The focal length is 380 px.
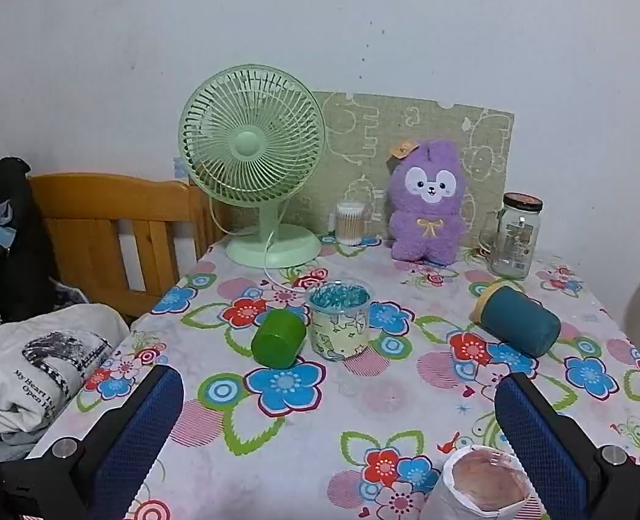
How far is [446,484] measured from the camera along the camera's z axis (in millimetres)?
190

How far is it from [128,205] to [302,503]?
0.738 m

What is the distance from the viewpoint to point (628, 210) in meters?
0.643

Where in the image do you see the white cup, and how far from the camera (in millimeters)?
(477, 505), 183 millimeters

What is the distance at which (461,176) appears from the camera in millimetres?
639

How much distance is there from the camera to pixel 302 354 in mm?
429

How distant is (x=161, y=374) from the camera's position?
0.332 ft

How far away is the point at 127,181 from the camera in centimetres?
74.4

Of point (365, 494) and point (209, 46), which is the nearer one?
point (365, 494)

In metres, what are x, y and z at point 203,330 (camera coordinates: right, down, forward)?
(-0.150, 0.091, 0.462)

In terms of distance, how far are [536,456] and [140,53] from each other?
884 millimetres

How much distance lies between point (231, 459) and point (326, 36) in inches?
26.78

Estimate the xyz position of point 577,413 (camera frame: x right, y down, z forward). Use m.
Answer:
(0.277, 0.168, 0.311)

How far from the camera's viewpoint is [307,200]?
75.3 cm

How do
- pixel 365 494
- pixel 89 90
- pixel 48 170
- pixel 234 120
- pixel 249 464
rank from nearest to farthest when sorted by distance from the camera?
pixel 365 494
pixel 249 464
pixel 234 120
pixel 89 90
pixel 48 170

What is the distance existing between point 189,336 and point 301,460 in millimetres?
230

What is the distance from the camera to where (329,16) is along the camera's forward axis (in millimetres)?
596

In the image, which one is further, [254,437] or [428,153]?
[428,153]
